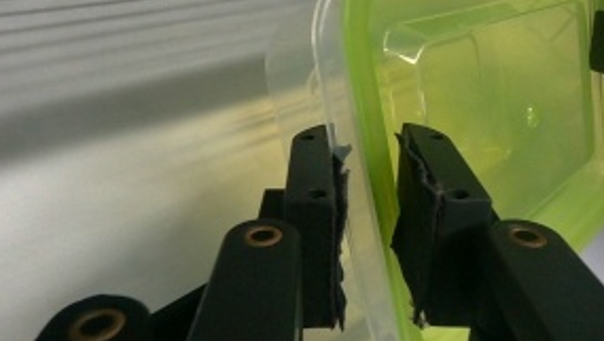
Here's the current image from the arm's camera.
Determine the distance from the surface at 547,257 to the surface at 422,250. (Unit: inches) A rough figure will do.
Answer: 1 in
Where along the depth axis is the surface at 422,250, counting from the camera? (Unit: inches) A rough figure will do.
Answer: 3 in
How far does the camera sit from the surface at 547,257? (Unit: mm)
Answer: 61 mm
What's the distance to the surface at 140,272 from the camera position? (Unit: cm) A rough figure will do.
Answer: 13 cm
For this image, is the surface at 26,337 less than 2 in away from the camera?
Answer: no
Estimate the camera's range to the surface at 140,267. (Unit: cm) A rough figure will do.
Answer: 13 cm
